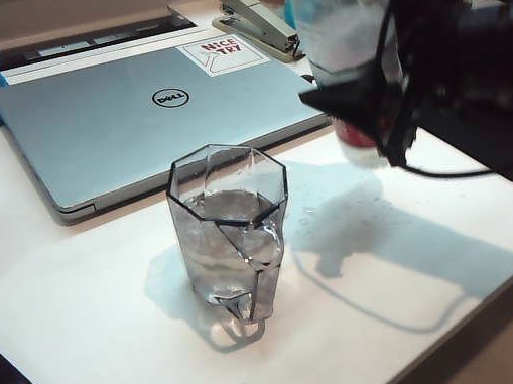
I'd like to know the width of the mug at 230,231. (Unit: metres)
0.071
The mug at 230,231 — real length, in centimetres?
12.6
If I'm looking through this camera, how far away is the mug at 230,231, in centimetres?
26.9
